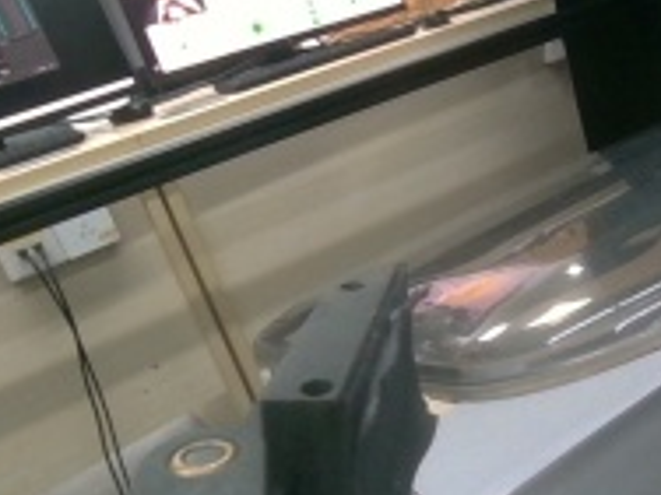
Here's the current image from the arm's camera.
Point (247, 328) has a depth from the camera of 1.510 m.
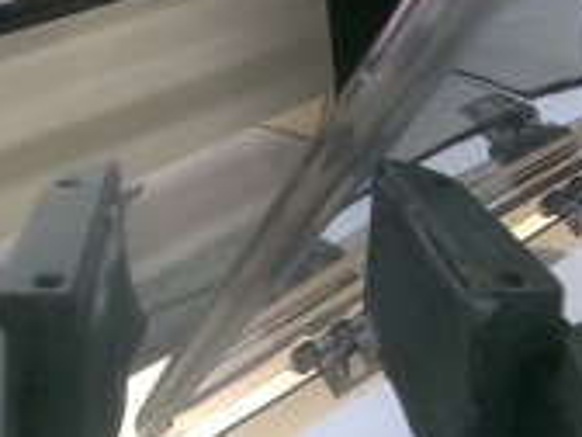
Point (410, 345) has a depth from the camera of 0.092 m.
